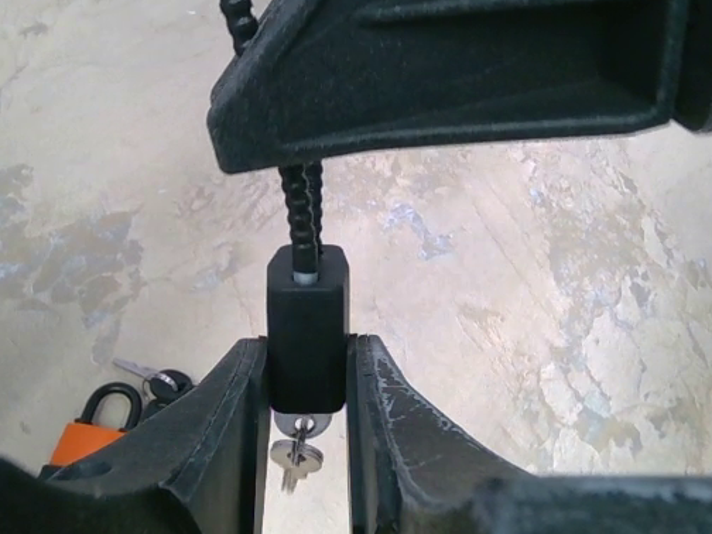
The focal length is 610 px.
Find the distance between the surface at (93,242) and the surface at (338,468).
22.5 cm.
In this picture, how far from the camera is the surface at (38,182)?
43.2 cm.
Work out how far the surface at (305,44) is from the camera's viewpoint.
10.3 cm.
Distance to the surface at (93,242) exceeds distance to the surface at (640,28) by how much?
31.8 cm.
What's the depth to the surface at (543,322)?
45.5 cm.
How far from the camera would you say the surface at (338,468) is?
37.3 cm.
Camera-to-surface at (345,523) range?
35.8 cm.
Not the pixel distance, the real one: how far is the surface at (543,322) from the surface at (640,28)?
37.6 cm.
